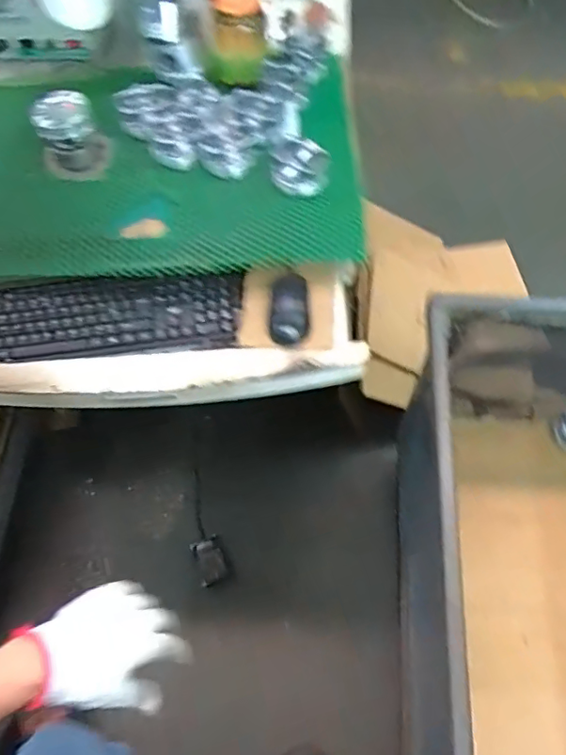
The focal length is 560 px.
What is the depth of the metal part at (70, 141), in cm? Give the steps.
Endpoints: (55, 90), (87, 180)
Actual size ≈ 14.7 cm
Size in the image = √((87 - 55)² + (180 - 90)²) = 96 px
Depth = focal length × actual size / size in the image = 560 × 14.7 / 96 = 85.8 cm
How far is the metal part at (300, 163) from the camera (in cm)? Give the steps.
Endpoints: (300, 137), (300, 197)
Actual size ≈ 9.3 cm
Size in the image = 197 - 137 = 60 px
Depth = focal length × actual size / size in the image = 560 × 9.3 / 60 = 86.8 cm
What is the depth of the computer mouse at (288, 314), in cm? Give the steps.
Endpoints: (288, 271), (288, 347)
Actual size ≈ 10.9 cm
Size in the image = 347 - 271 = 76 px
Depth = focal length × actual size / size in the image = 560 × 10.9 / 76 = 80.3 cm
